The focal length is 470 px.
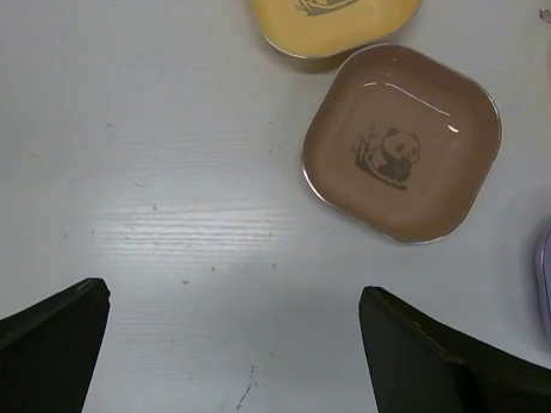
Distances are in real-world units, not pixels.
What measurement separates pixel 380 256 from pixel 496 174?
124 mm

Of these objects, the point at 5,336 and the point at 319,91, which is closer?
the point at 5,336

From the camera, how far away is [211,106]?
0.406 m

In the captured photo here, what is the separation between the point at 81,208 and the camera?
390mm

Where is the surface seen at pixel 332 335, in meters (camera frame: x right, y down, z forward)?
(0.048, 0.109, 0.392)

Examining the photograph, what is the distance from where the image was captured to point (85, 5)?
409 mm

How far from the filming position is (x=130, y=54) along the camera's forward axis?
0.406m

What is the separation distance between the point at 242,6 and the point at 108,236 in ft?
0.753

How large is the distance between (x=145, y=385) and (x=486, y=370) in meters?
0.355

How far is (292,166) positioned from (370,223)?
8.2cm

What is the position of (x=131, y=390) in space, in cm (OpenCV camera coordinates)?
(-12.1, 15.5, 37.7)

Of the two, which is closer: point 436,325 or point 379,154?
point 436,325

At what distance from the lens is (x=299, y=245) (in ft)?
1.306

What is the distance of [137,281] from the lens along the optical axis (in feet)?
1.268

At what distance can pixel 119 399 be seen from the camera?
0.375 metres

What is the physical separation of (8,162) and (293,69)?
0.257 m

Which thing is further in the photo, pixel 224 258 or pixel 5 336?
pixel 224 258

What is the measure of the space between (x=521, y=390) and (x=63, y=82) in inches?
16.59

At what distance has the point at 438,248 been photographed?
405 millimetres

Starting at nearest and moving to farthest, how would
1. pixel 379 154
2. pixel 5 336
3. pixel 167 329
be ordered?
pixel 5 336 → pixel 167 329 → pixel 379 154

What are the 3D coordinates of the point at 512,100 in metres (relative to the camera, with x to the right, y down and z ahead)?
(0.205, -0.091, 0.423)

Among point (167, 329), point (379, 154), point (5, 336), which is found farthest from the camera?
point (379, 154)

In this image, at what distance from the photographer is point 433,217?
0.398 meters
